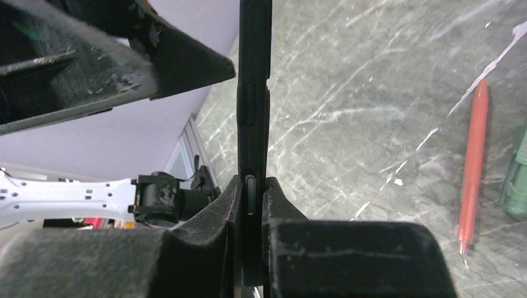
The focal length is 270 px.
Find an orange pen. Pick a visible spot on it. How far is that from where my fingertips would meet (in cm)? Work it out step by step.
Where the fingertips would meet: pixel (257, 181), depth ≈ 14.9 cm
Orange pen: pixel (480, 103), depth ≈ 22.3 cm
Ahead = object depth - fingertip depth = 22.3 - 14.9 = 7.4 cm
Right of the fingertips ≈ 18.3 cm
Down from the fingertips ≈ -5.5 cm
Total distance = √(ahead² + right² + down²) = √(7.4² + 18.3² + (-5.5)²) = 20.5 cm
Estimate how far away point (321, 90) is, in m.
0.383
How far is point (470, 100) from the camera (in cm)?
23.8
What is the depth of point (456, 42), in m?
0.257
